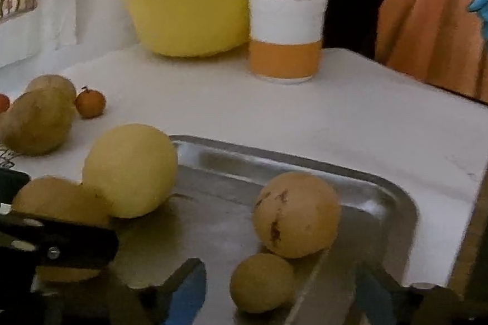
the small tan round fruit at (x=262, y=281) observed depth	7.0 in
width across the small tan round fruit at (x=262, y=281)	1.2 in
